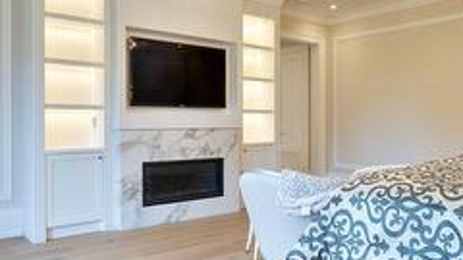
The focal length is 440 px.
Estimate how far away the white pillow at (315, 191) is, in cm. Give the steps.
Endpoints: (278, 174), (345, 182)
Physical span ≈ 35.5 cm
Apparent span = √((345 − 278)² + (182 − 174)²) = 67 px
Distance from the camera = focal length × physical span / apparent span = 440 × 35.5 / 67 = 233.1 cm
